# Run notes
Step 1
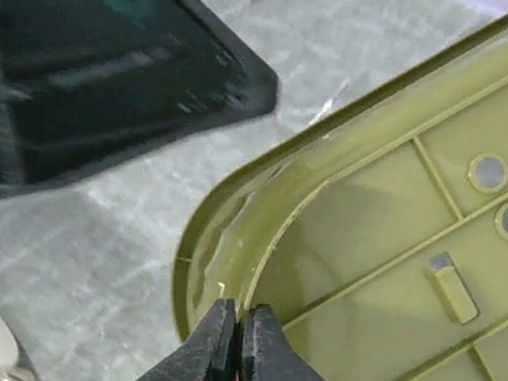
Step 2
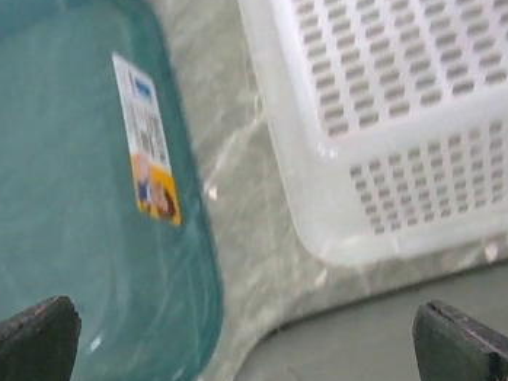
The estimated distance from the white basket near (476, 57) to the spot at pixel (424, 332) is 18.7 cm.
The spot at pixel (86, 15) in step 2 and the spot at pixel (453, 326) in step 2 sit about 47.2 cm from each other.
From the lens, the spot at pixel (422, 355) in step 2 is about 14.2 cm away.
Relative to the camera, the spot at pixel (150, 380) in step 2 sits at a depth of 39.7 cm.
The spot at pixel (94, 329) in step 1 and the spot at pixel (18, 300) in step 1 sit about 9.5 cm from each other.
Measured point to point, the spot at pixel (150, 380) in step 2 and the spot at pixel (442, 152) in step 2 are 25.1 cm apart.
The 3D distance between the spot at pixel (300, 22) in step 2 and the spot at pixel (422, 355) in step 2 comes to 22.6 cm.
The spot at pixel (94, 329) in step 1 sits 50.0 cm from the camera.
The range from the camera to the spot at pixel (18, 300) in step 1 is 54.2 cm.
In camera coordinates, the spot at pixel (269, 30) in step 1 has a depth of 60.2 cm.
